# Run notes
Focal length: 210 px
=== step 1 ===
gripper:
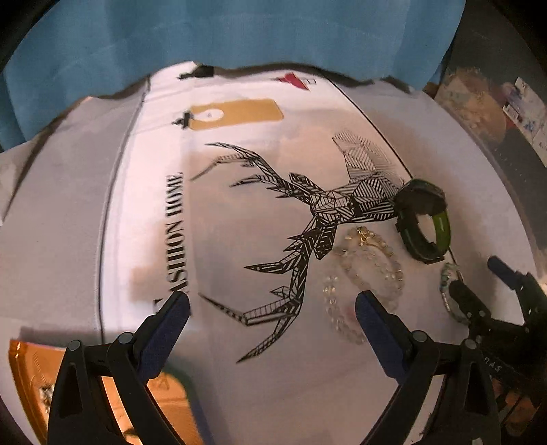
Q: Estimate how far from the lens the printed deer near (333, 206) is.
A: 17.1 centimetres
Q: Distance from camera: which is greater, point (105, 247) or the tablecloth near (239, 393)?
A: Point (105, 247)
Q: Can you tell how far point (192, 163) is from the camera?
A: 18.1 centimetres
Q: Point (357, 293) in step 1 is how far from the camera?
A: 13.8 centimetres
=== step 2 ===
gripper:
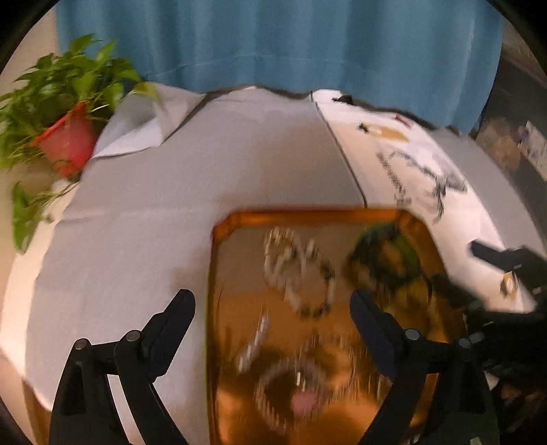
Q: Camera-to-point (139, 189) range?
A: 26.6 centimetres
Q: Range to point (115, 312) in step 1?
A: 11.6 centimetres
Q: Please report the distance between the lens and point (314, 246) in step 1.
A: 15.3 centimetres
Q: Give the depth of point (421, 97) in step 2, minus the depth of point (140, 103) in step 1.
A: 13.2 centimetres
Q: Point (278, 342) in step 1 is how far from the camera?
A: 12.1 centimetres
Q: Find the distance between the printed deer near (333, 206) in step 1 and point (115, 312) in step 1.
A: 19.4 centimetres
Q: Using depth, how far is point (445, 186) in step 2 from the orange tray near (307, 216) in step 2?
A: 29.7 centimetres
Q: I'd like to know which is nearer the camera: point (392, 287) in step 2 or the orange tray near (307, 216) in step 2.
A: Point (392, 287) in step 2
